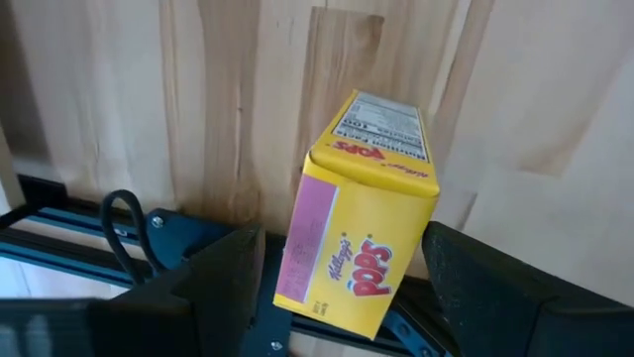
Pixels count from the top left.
Let's figure out how wide the yellow box seen at (369, 191) is. Answer: 4.3 cm
Let me know the depth of the yellow box seen at (369, 191). Answer: 10.3 cm
